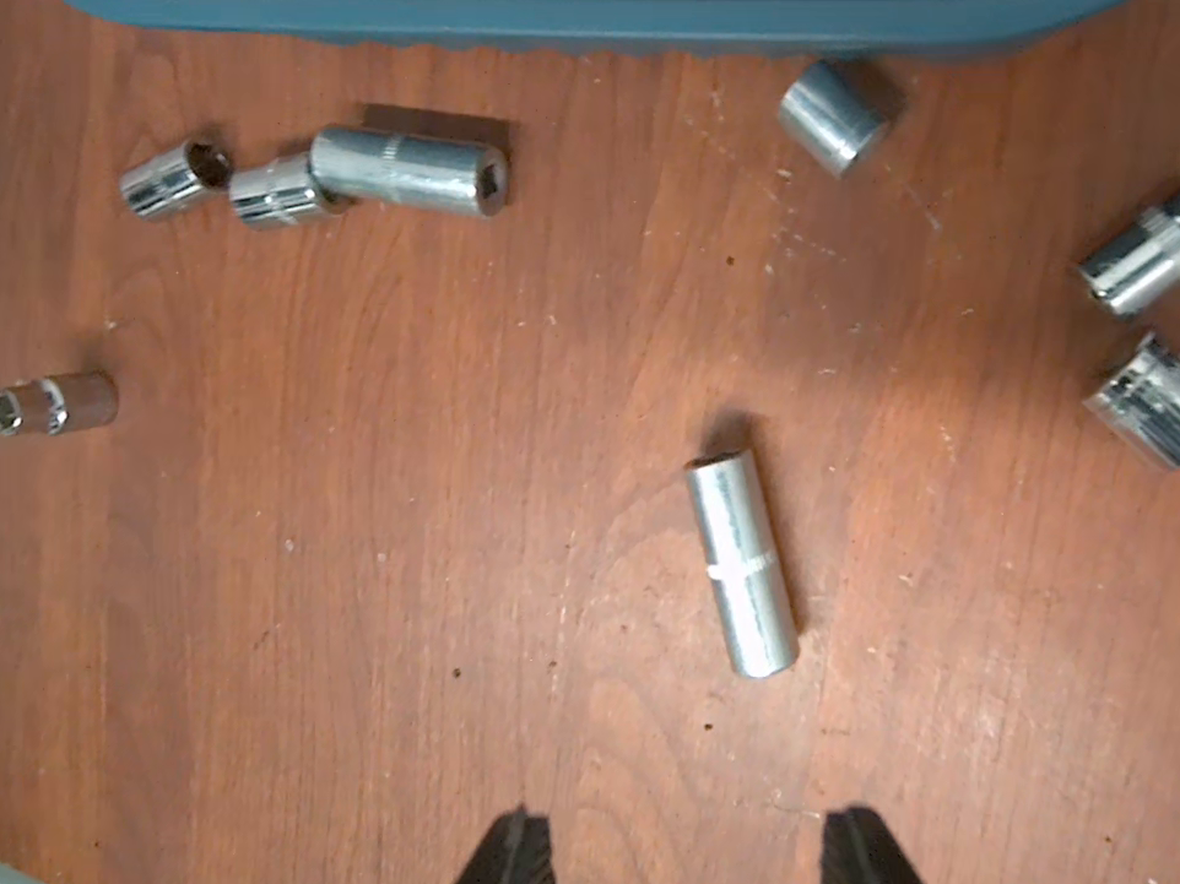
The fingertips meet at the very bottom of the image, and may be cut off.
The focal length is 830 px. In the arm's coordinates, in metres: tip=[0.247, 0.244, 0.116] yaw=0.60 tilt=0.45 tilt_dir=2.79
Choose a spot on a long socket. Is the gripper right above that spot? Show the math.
Long socket: at (741, 568)
Spot straight below the gripper: (829, 584)
Error right in the image ≈ -0.019 m
Error up in the image ≈ 0.007 m
Image right, in the arm's axes = (cos(yaw), sin(yaw)) = (cos(0.60), sin(0.60)) = (0.825, 0.565)
Image up, in the arm's axes = (-sin(yaw), cos(yaw)) = (-0.565, 0.825)
Move = error right * image right + error up * image up = -0.019 * (0.825, 0.565) + 0.007 * (-0.565, 0.825) = (-0.020, -0.005) m
New position = tip + move = (0.247, 0.244) + (-0.020, -0.005) = (0.227, 0.239) m
Length of the move = sqrt((-0.020)^2 + (-0.005)^2) = 0.021 m
Lined up (within 0.02 m)? 0.021 >= 0.02, so no
